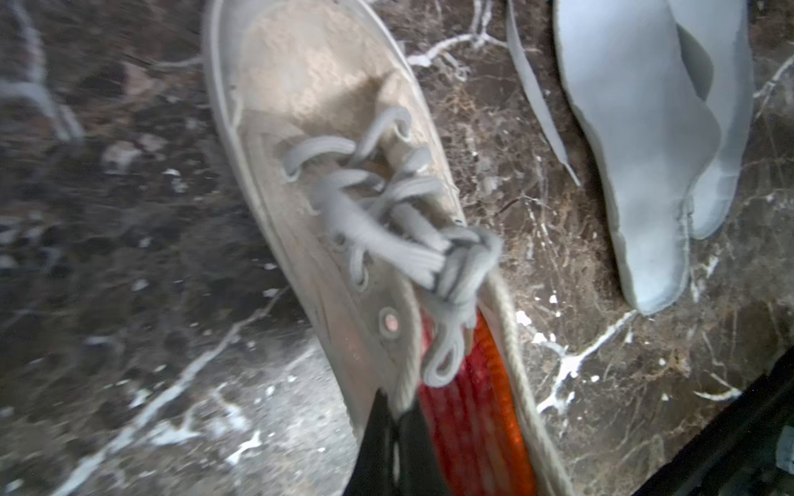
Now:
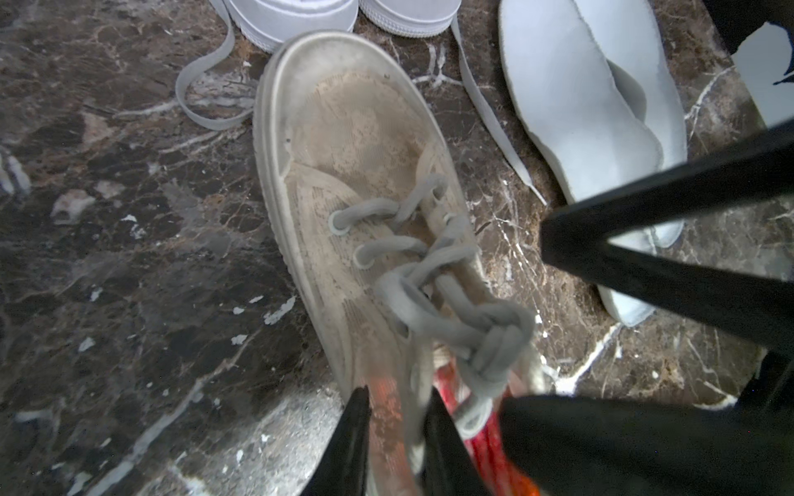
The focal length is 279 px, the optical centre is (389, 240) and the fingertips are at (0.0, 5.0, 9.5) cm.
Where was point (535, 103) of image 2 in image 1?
[583, 71]
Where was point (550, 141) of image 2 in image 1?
[593, 114]
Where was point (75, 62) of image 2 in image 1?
[114, 7]
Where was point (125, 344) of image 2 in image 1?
[172, 288]
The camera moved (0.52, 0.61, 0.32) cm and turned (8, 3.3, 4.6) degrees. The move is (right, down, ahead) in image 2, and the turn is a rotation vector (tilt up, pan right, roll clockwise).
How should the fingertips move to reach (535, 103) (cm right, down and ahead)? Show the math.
In image 1: (583, 71)
Lens distortion: small
Without the rotation = (583, 71) rotated by (-8, -3.3, -4.6) degrees = (536, 113)
Shift in y = 113 - 103 = 10 px
Pixels from centre = 113 - 240 = -127 px
Depth = (focal length * move down - pixels from centre * move ahead) / shift = (279 * 0.61 - (-127) * 0.32) / 10 = (170.19 - (-40.64)) / 10 = 210.83 / 10 = 21.1 cm
Right of the camera ≈ 11.0 cm
Down from the camera ≈ -9.7 cm
From the fingertips = (right, down, depth) - fingertips = (11.0, -9.7, 21.1) - (0.0, 5.0, 9.5) = (11.0, -14.7, 11.6) cm
If I closed now, would that point be between the fingertips? no
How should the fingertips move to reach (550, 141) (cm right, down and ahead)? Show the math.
In image 1: (593, 114)
Lens distortion: small
Without the rotation = (593, 114) rotated by (-8, -3.3, -4.6) degrees = (551, 148)
Shift in y = 148 - 141 = 7 px, too small to triangulate
Depth by eye ≈ 20.1 cm
Right of the camera ≈ 11.6 cm
Down from the camera ≈ -6.7 cm
From the fingertips = (right, down, depth) - fingertips = (11.6, -6.7, 20.1) - (0.0, 5.0, 9.5) = (11.6, -11.7, 10.6) cm
If I closed now, would that point be between the fingertips? no
